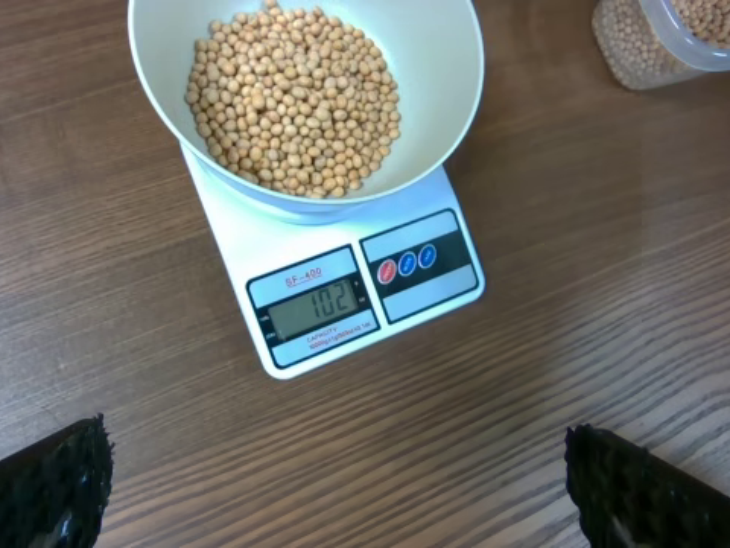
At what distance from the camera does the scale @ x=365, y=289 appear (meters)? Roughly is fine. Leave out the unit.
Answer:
0.30
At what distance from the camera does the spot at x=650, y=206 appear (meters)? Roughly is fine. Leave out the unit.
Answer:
0.38
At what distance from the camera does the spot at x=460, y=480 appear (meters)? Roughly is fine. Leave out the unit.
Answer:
0.31
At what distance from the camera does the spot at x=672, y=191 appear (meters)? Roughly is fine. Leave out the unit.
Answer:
0.39
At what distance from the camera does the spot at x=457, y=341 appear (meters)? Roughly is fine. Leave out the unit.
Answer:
0.33
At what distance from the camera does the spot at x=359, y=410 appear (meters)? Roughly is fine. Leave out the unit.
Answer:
0.31
